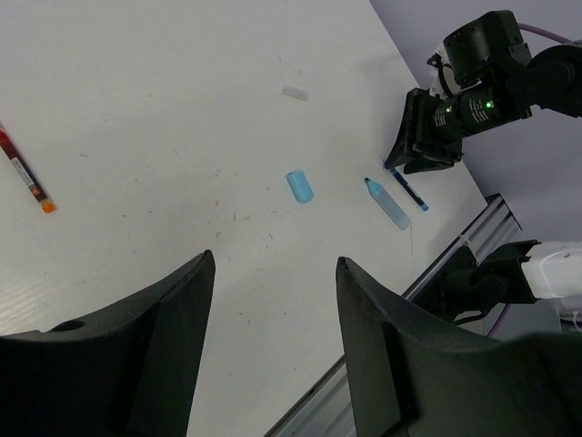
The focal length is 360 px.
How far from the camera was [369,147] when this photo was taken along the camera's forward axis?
582mm

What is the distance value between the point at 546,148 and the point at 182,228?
64.5 cm

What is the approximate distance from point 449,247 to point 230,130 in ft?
1.385

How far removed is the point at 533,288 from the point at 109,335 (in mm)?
502

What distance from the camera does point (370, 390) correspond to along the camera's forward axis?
0.290ft

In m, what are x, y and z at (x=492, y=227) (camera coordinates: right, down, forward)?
(0.398, 0.012, 0.694)

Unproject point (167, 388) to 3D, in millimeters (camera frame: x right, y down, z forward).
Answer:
(-33, 45, 96)

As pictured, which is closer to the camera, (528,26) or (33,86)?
(33,86)

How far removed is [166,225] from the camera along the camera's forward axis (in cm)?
39.3

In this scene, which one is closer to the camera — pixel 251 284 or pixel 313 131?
pixel 251 284

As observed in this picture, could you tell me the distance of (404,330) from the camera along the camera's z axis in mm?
74

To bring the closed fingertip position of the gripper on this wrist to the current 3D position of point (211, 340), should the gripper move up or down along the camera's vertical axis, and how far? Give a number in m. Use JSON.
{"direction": "down", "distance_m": 0.111}

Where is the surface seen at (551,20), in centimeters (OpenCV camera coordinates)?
(40.8, -31.2, 55.0)

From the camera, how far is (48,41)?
381 millimetres

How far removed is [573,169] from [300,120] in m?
0.497

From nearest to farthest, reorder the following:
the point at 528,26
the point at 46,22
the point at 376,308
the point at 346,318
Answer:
1. the point at 376,308
2. the point at 346,318
3. the point at 46,22
4. the point at 528,26

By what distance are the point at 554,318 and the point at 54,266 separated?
2.859 feet

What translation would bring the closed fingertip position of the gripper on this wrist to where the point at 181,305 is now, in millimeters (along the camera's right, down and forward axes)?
(-26, 7, -43)

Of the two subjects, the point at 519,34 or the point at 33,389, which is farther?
the point at 519,34

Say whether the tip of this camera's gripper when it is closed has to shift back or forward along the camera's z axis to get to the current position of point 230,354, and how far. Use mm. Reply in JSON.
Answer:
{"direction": "forward", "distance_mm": 242}

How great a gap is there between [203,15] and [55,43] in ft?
0.636

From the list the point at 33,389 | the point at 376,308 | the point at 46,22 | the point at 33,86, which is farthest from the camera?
the point at 46,22

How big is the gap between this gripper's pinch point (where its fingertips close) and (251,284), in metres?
0.283

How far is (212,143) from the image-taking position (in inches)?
17.56

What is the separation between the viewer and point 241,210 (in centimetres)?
44.2

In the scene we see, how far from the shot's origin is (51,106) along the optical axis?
0.366 m

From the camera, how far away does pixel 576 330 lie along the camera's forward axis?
2.339ft
